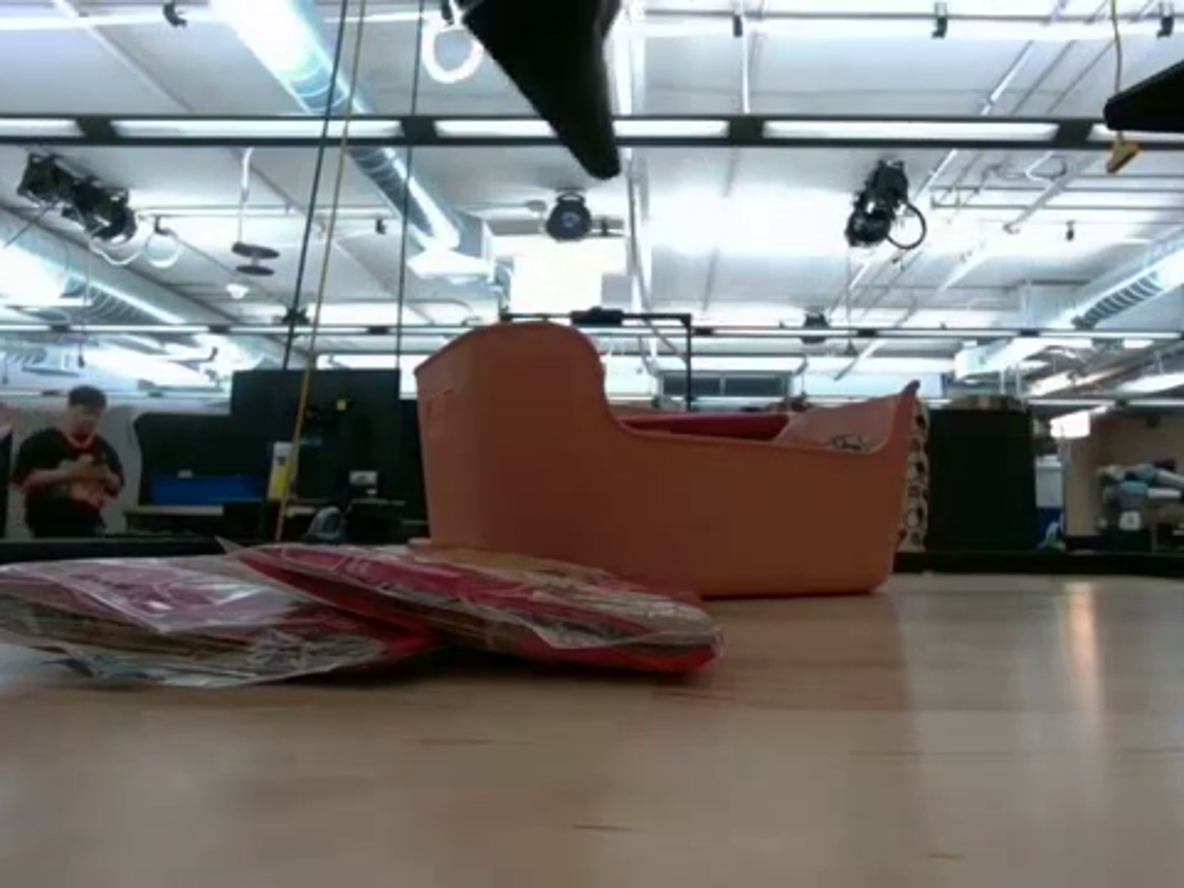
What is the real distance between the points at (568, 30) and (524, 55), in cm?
2.0
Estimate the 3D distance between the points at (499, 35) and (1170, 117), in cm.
26.9
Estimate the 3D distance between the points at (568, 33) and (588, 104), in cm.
2.6
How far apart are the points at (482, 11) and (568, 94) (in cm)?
4.4
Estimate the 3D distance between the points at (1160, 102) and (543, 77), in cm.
24.8
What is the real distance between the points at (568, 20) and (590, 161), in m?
0.052
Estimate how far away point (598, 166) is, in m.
0.332
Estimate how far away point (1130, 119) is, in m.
0.336
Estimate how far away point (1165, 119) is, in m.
0.327
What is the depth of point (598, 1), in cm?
29.4
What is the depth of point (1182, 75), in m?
0.317
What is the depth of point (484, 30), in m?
0.294
